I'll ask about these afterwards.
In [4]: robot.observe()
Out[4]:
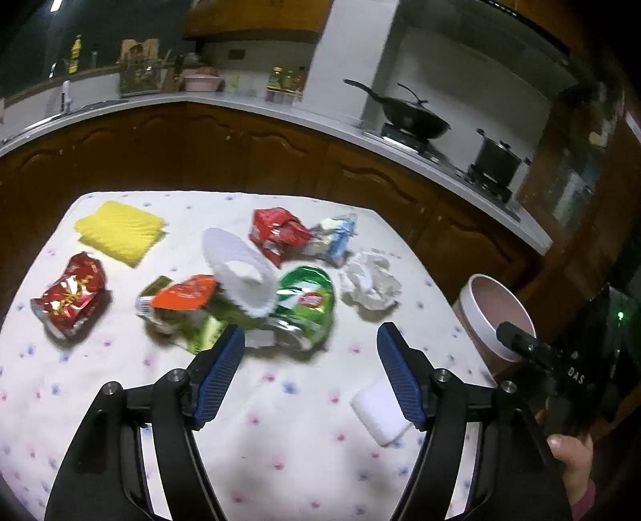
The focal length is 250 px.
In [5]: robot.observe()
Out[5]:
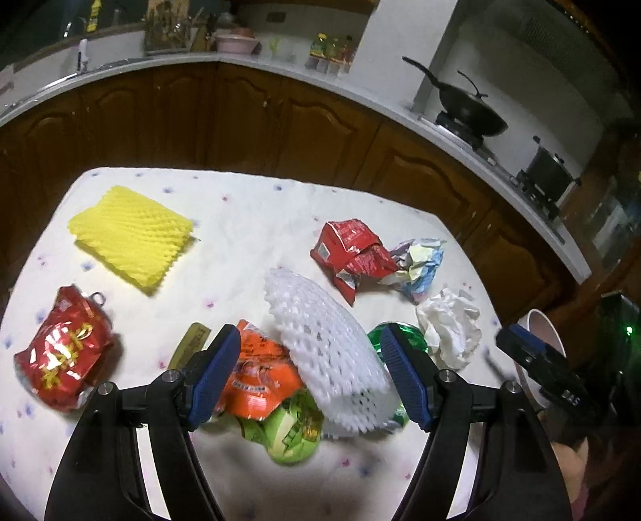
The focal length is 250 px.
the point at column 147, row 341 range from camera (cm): 16.4
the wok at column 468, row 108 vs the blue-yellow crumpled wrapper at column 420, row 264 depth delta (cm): 39.0
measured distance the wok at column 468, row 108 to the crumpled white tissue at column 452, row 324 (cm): 88.7
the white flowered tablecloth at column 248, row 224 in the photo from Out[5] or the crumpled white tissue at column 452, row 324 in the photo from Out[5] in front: crumpled white tissue
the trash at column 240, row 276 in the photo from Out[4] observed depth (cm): 18.0
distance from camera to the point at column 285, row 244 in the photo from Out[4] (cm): 32.6
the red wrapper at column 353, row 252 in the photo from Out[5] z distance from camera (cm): 23.4
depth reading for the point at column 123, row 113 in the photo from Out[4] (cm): 77.2
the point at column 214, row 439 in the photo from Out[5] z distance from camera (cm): 13.5
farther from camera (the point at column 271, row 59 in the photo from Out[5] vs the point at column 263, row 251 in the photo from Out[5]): point at column 271, row 59 in the photo from Out[5]
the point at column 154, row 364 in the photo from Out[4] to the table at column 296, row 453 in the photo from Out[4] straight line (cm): 15.0
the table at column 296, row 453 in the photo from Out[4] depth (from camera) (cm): 16.1
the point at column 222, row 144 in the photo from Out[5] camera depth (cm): 114.3
